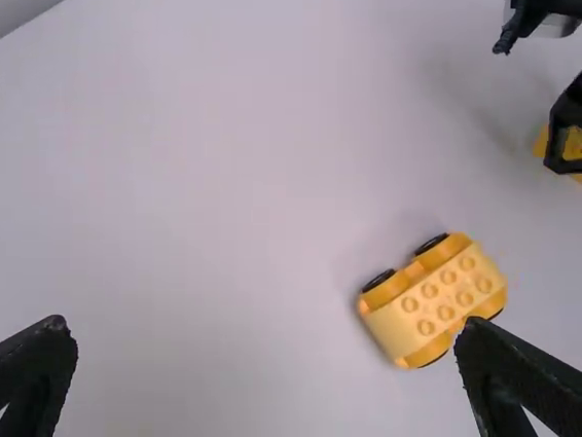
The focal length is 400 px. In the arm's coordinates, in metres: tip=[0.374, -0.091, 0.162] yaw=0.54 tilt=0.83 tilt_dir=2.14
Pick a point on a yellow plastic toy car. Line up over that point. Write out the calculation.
Yellow plastic toy car: pixel (413, 307)
Where the gripper would land: (271, 345)
Gap right in the picture ≈ 0.087 m
Gap up in the picture ≈ 0.021 m
Picture right, in the arm's axes = (cos(yaw), sin(yaw)) = (cos(0.54), sin(0.54)) = (0.858, 0.514)
Picture up, in the arm's axes = (-sin(yaw), cos(yaw)) = (-0.514, 0.858)
Move = gap right × picture right + gap up × picture up = 0.087 × (0.858, 0.514) + 0.021 × (-0.514, 0.858) = (0.064, 0.063) m
New position = tip + move = (0.374, -0.091) + (0.064, 0.063) = (0.438, -0.028) m
Length of the move = √(0.064² + 0.063²) = 0.090 m
Lined up before moving (within 0.02 m)? 0.090 ≥ 0.02, so no
